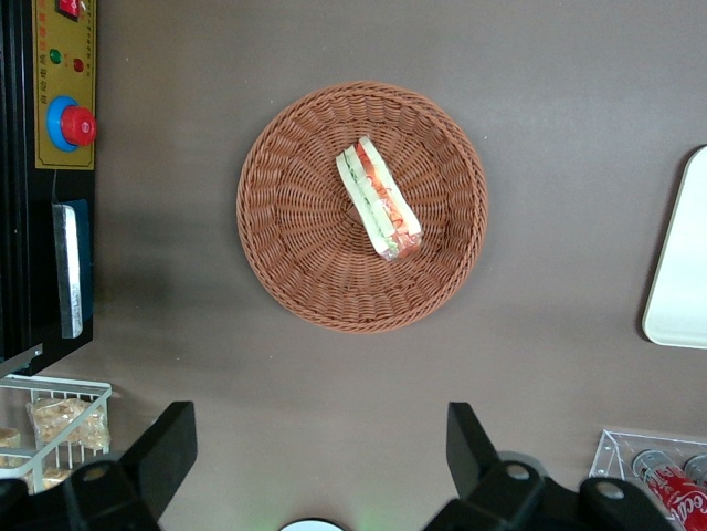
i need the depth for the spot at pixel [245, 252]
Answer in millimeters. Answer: Somewhere near 520 mm.
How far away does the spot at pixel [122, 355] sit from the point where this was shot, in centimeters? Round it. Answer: Maybe 62 cm.
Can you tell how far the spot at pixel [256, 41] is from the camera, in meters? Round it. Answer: 0.51 m, roughly.
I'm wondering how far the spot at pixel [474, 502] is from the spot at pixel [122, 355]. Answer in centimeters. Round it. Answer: Just about 65 cm.
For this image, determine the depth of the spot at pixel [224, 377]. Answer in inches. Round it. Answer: 25 in or so.
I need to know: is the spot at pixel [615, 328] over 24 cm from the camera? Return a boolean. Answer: true
